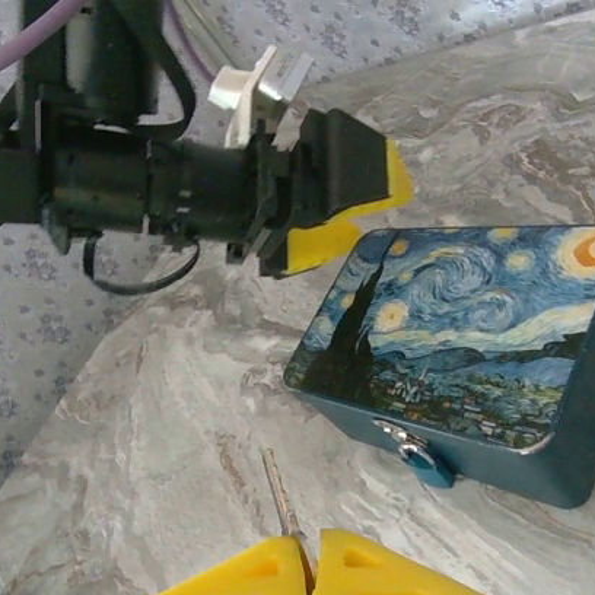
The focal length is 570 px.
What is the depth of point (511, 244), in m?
0.310
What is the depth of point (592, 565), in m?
0.270
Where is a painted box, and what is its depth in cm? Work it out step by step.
Location: (476, 312)
Edges: (420, 478), (512, 226)
Span in pixels = √((512 - 420)² + (478 - 226)²) = 268 px
Actual span ≈ 15.2 cm
Distance from the camera = focal length · actual span / span in pixels = 570 · 15.2 / 268 = 32.3 cm
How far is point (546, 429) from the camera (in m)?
0.241
